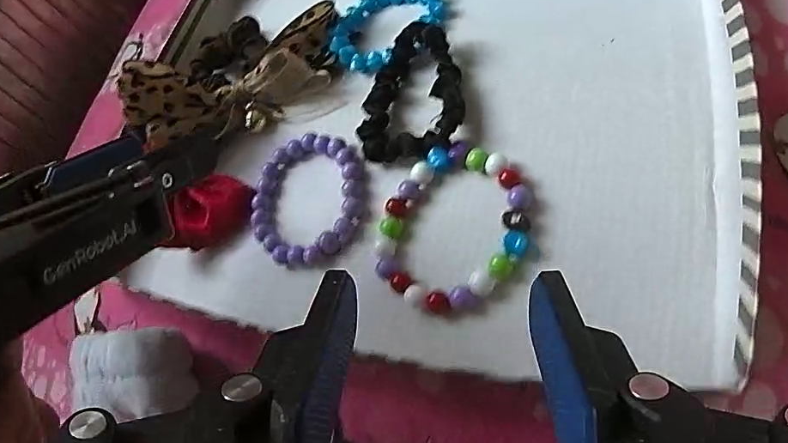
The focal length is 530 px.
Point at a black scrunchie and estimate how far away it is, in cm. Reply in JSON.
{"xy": [421, 37], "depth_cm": 25.1}
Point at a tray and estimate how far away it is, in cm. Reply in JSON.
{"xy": [598, 37], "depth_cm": 23.1}
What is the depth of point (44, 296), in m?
0.101
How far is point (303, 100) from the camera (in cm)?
28.4
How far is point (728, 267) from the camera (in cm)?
15.8
